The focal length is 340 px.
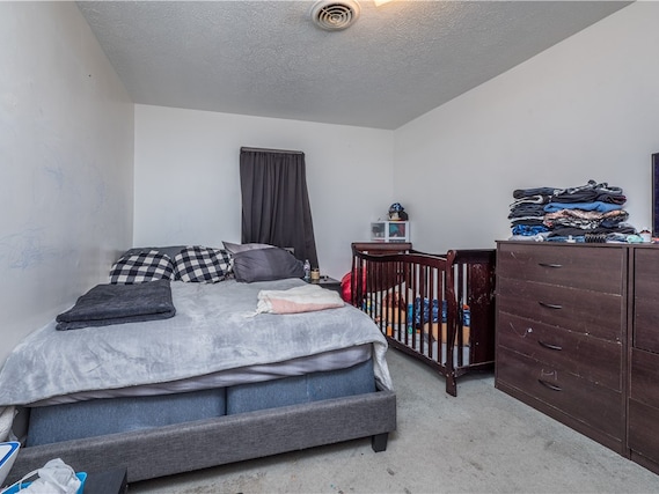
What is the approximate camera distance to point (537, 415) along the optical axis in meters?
1.90

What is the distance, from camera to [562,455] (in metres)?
1.56

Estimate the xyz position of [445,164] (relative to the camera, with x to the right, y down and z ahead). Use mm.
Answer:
(1166, -829, 3401)

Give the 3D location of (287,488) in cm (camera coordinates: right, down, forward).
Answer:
(-17, 97, 136)

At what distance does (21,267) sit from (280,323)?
1074 mm

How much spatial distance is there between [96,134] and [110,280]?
104 cm

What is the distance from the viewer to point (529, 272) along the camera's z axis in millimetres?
1984

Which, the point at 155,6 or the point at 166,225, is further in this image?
the point at 166,225

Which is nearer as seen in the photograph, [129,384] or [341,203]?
[129,384]

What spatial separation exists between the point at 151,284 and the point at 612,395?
8.58ft

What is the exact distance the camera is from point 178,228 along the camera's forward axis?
3.50 meters

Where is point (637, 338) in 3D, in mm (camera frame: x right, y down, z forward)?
(1365, 405, 1491)

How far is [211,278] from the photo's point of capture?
2.85 m

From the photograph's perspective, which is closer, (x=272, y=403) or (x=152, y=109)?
(x=272, y=403)

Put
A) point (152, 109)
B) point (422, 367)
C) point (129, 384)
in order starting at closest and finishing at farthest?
1. point (129, 384)
2. point (422, 367)
3. point (152, 109)

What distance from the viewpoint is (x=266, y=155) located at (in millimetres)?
3704

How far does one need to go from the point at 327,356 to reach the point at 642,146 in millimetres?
2065

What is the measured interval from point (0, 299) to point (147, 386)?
2.00ft

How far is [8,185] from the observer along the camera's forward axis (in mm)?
1282

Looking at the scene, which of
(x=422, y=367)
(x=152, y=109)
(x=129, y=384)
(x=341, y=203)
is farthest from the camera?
(x=341, y=203)

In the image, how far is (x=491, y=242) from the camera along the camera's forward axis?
2862 millimetres

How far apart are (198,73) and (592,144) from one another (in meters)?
2.85

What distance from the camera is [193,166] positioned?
11.6 ft
